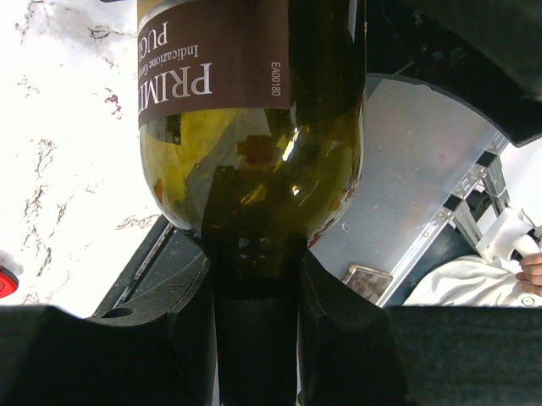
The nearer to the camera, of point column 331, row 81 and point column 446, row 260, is point column 331, row 81.
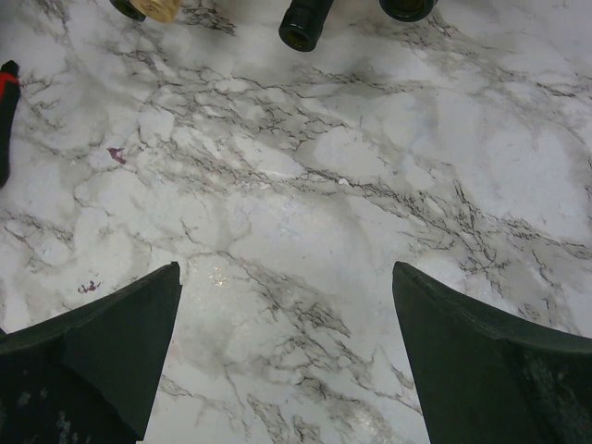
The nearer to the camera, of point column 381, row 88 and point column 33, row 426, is point column 33, row 426.
